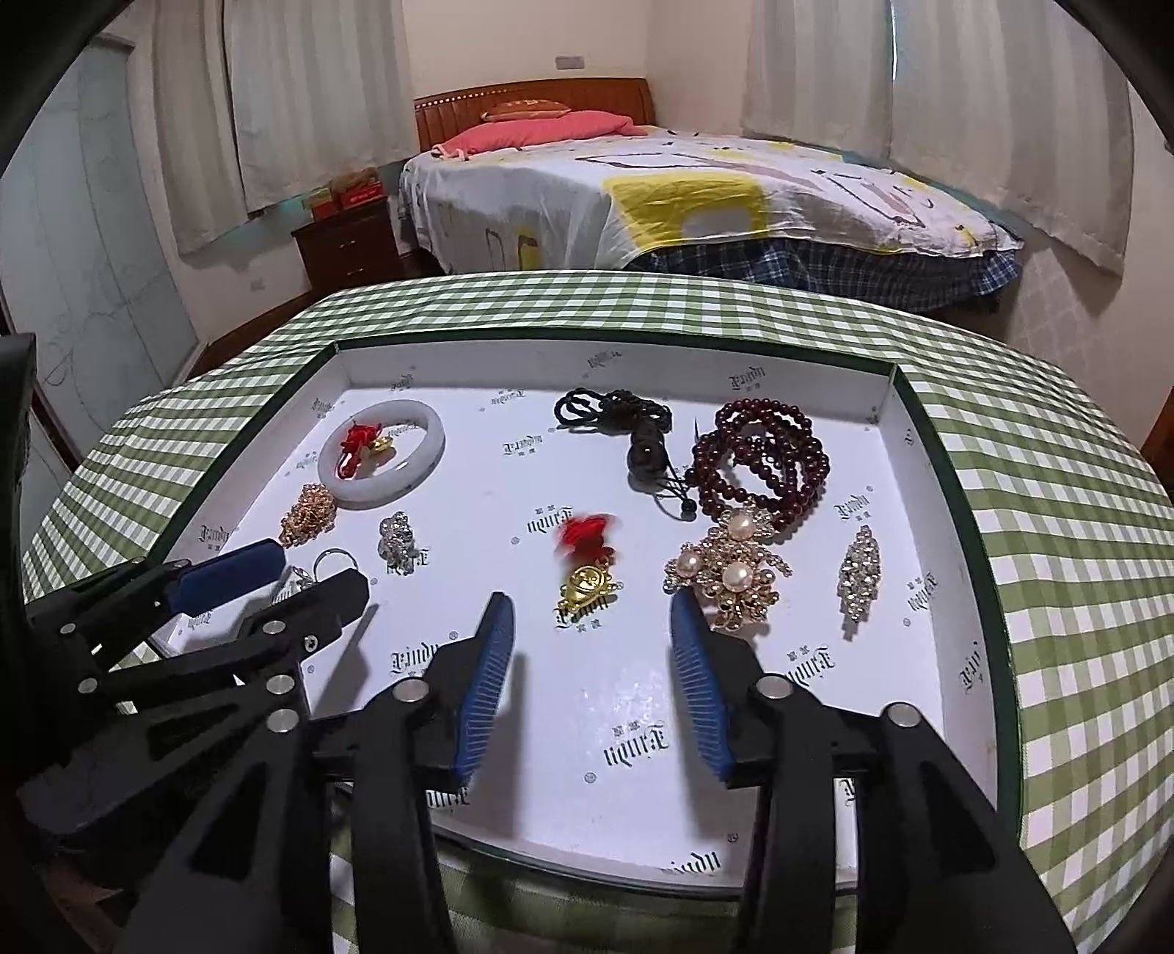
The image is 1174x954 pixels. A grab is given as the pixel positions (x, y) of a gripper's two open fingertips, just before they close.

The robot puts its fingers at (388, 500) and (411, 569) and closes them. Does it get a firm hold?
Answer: No

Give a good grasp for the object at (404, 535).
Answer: [[354, 543], [445, 526]]

